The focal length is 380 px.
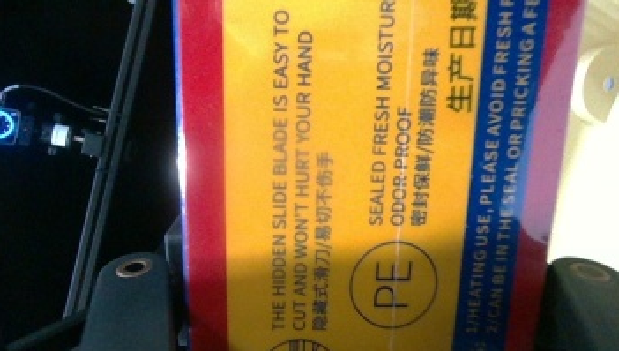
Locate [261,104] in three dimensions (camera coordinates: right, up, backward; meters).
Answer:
(-0.008, 0.011, -0.061)

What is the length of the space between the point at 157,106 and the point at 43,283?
43.8 centimetres

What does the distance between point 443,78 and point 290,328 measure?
50mm

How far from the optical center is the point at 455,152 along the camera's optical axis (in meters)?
0.064

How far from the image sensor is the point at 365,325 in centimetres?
7.0

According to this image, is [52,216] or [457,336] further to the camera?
[52,216]

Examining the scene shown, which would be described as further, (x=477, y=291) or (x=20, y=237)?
(x=20, y=237)

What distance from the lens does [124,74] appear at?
781 mm

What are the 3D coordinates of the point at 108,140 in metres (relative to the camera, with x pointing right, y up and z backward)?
(-0.410, 0.072, -0.768)

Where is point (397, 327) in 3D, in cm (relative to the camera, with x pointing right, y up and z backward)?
(1.6, -2.8, -7.0)

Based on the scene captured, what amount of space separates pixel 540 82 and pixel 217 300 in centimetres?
6.5

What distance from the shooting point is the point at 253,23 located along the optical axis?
5.9cm

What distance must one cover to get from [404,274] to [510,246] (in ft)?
0.062

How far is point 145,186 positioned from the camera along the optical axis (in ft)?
2.664

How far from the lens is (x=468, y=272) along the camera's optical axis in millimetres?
68

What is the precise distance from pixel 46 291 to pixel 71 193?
21.2 centimetres

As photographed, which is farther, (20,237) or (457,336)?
(20,237)

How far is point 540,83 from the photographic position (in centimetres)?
6.2

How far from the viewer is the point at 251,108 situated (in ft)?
0.201

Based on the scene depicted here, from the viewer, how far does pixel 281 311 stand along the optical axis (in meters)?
0.068

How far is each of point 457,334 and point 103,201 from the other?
2.709 ft
